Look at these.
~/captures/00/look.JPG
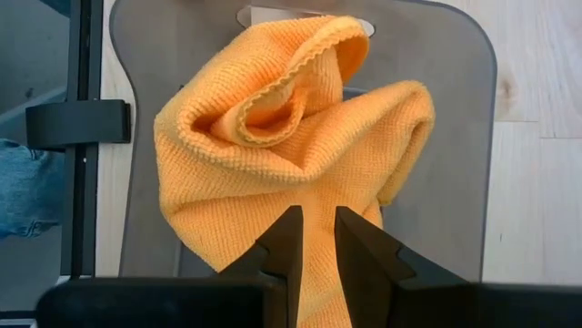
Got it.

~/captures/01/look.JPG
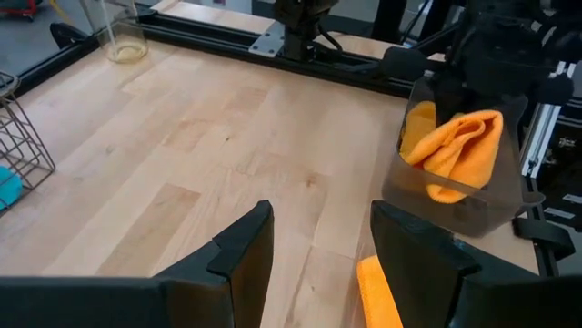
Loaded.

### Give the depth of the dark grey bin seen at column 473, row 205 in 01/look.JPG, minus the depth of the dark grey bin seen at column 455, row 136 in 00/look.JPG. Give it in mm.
96 millimetres

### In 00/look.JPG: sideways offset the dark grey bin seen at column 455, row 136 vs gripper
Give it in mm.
right 95 millimetres

